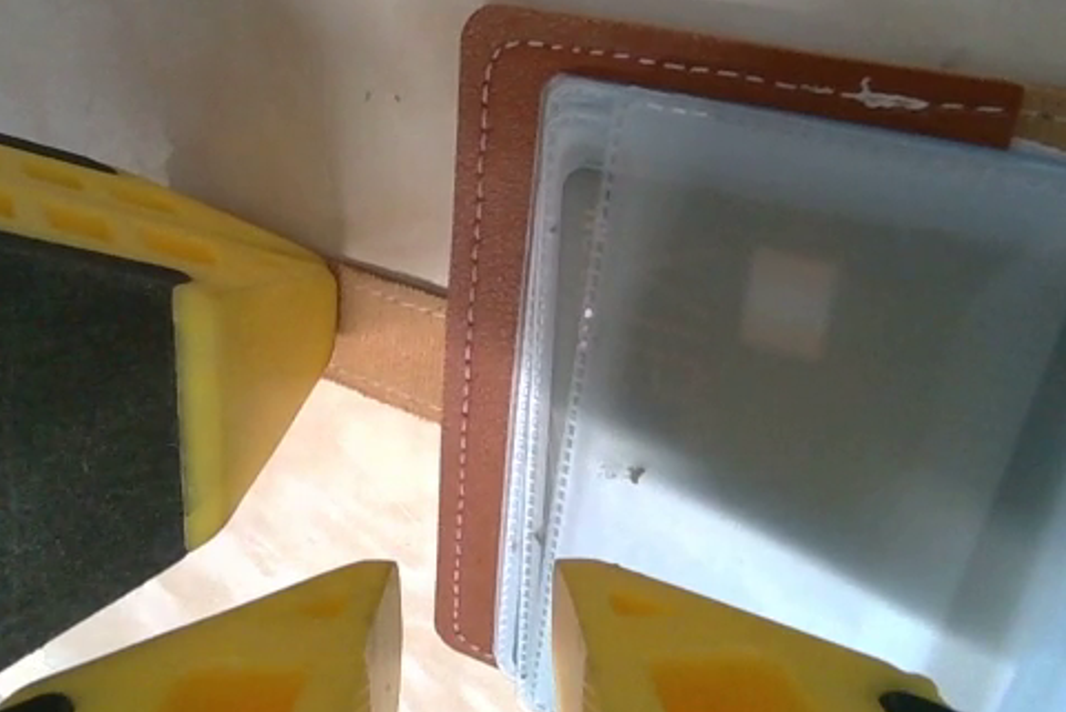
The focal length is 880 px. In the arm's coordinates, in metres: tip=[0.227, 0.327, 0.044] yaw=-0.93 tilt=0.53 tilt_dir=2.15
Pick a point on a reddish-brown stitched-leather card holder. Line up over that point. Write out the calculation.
Reddish-brown stitched-leather card holder: pixel (519, 49)
Spot straight below the gripper: (571, 478)
Gap right in the picture ≈ -0.011 m
Gap up in the picture ≈ 0.052 m
Picture right, in the arm's axes = (cos(yaw), sin(yaw)) = (cos(-0.93), sin(-0.93)) = (0.598, -0.802)
Picture up, in the arm's axes = (-sin(yaw), cos(yaw)) = (0.802, 0.598)
Move = gap right × picture right + gap up × picture up = -0.011 × (0.598, -0.802) + 0.052 × (0.802, 0.598) = (0.035, 0.040) m
Goal = tip + move = (0.227, 0.327) + (0.035, 0.040) = (0.262, 0.367) m
Distance to move = √(0.035² + 0.040²) = 0.053 m
Already lined up (within 0.02 m)? 0.053 ≥ 0.02, so no
